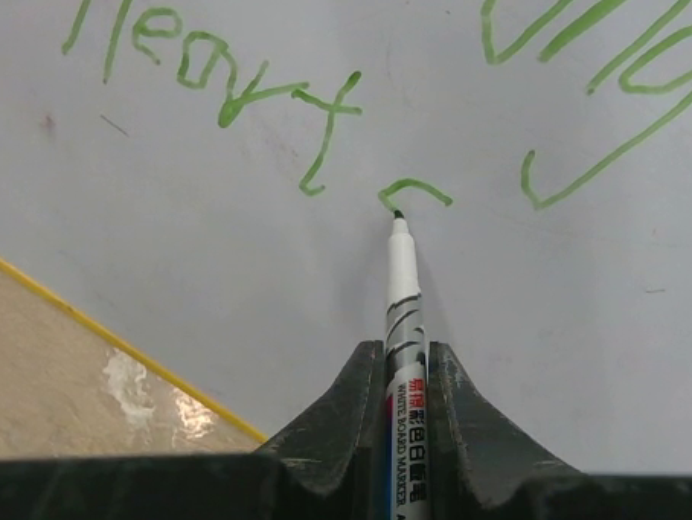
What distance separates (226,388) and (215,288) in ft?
0.17

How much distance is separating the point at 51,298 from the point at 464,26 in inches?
8.50

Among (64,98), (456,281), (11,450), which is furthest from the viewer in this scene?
(11,450)

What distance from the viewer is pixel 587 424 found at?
0.619 feet

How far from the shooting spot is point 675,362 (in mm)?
167

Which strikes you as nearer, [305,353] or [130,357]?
[305,353]

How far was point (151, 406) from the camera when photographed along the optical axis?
0.914 feet

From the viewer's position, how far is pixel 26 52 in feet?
0.67

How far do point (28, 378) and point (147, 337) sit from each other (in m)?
0.06

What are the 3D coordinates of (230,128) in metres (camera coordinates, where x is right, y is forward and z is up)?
(-0.034, 0.186, 0.039)

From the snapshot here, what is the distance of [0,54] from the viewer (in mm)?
208

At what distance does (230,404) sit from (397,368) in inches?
5.48

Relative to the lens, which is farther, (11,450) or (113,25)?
(11,450)

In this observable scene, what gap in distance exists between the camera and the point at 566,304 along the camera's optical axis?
0.17m

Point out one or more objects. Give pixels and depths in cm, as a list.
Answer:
- white marker [403, 319]: 14.8 cm
- small green stroke [409, 182]: 17.1 cm

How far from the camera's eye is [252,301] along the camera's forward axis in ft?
0.72

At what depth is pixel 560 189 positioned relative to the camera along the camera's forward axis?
0.509ft

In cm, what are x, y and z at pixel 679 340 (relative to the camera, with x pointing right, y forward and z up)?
(9.7, 16.3, -2.3)
